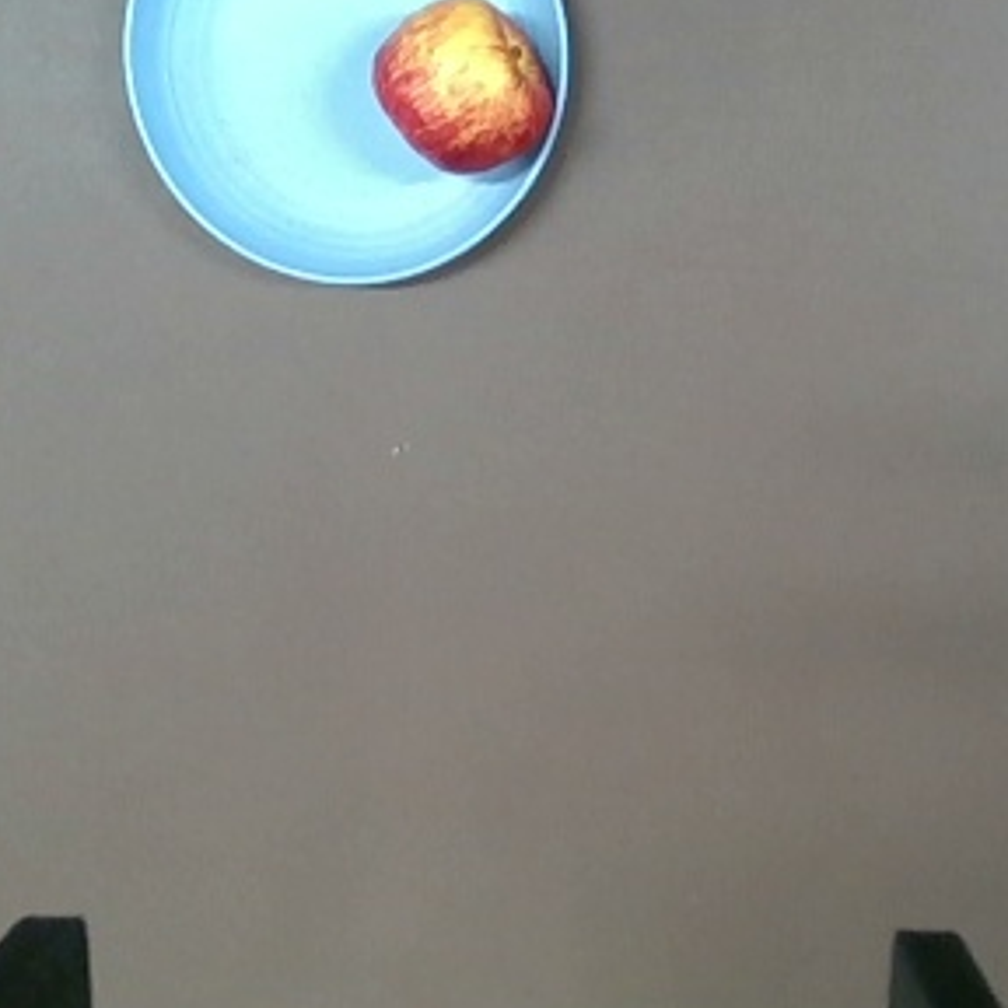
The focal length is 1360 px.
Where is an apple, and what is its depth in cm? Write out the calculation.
Pixel: (463, 78)
Edges: (421, 12), (506, 161)
Span in the image = √((506 - 421)² + (161 - 12)²) = 172 px
Real span ≈ 6.9 cm
Depth = focal length × real span / span in the image = 1360 × 6.9 / 172 = 54.6 cm
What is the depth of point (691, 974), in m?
0.718
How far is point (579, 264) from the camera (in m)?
0.641
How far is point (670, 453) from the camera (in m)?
0.659
